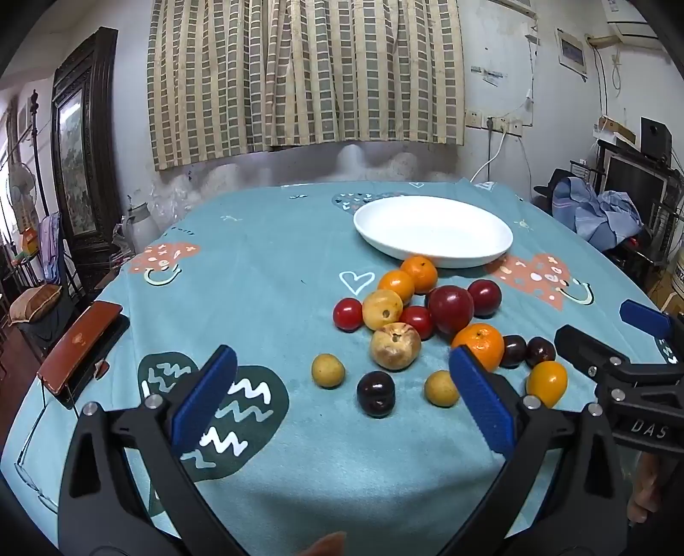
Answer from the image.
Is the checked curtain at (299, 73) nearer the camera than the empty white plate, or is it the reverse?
The empty white plate
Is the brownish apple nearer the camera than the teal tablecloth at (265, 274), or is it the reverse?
The brownish apple
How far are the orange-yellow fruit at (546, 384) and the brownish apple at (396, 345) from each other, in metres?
Around 0.129 meters
